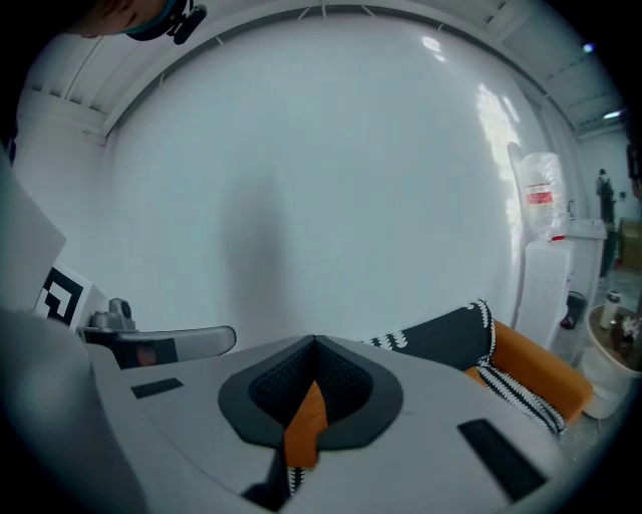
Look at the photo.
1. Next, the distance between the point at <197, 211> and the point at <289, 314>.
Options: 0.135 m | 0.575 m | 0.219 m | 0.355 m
0.575 m
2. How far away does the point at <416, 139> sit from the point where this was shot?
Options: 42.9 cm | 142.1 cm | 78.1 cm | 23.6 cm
42.9 cm
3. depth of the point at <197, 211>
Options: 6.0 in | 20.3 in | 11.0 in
20.3 in
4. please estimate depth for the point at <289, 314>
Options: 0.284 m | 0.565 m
0.565 m
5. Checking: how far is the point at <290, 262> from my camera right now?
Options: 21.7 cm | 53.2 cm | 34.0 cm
53.2 cm
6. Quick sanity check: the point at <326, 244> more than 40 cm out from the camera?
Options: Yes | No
Yes
